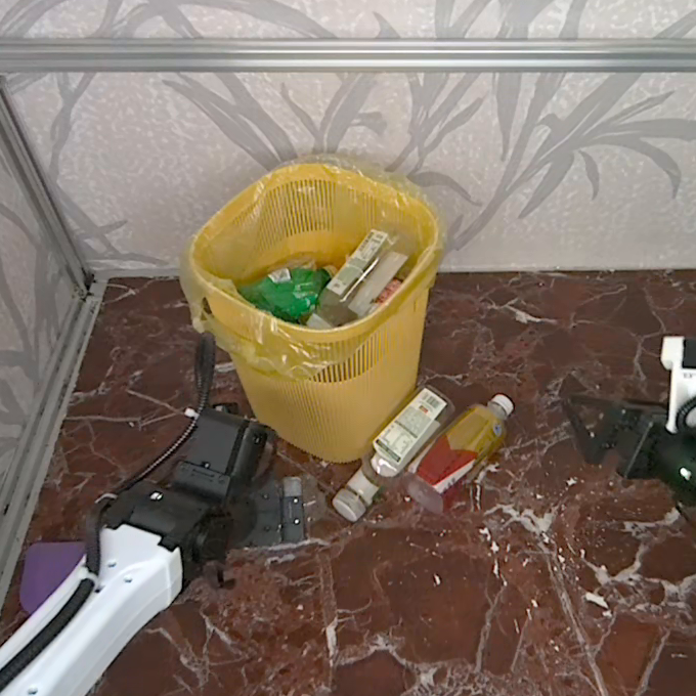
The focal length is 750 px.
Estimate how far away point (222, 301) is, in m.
0.80
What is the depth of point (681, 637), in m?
0.87
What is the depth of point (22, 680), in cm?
44.9
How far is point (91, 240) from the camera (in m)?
1.21
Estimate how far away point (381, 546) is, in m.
0.94
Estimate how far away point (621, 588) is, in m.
0.90
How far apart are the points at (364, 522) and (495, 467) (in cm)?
18.9
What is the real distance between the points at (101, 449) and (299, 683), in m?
0.42
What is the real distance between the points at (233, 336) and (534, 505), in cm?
43.7
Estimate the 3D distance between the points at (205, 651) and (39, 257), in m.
0.66
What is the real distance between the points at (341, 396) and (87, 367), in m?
0.47
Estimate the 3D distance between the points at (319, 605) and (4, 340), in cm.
58.9
